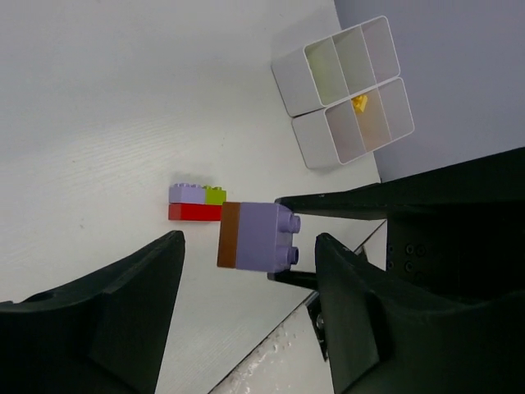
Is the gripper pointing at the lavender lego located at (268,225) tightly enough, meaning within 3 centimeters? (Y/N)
Y
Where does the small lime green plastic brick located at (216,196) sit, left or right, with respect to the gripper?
My answer: left.
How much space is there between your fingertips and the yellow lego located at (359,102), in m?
The fingertips are 0.432 meters from the yellow lego located at (359,102).
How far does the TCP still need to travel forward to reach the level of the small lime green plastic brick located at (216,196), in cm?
Approx. 17.3 centimeters.
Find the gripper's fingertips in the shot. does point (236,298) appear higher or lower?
In the shot, point (236,298) appears lower than the gripper's fingertips.
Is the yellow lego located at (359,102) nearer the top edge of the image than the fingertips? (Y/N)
Y.
